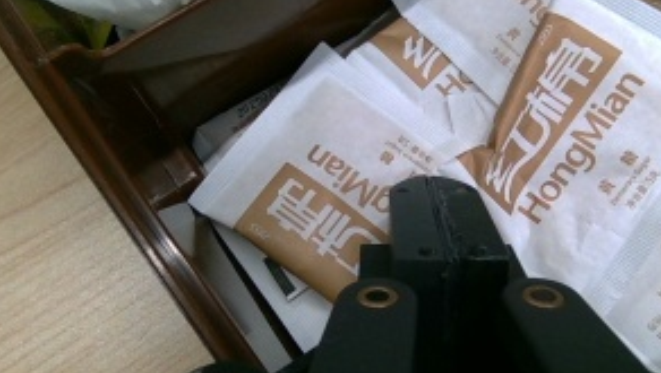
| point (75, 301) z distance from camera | 5.1 inches |
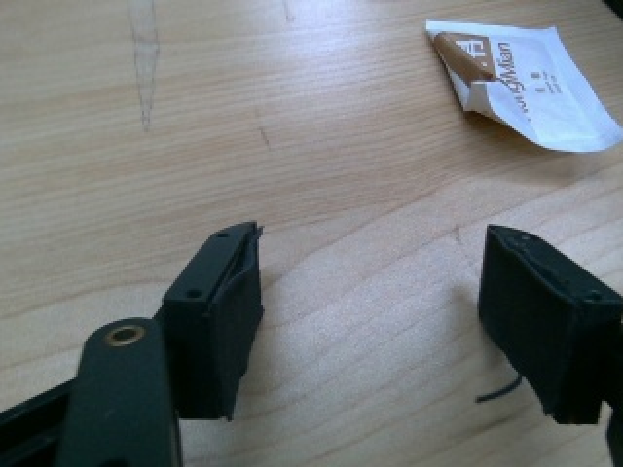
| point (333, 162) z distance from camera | 5.1 inches |
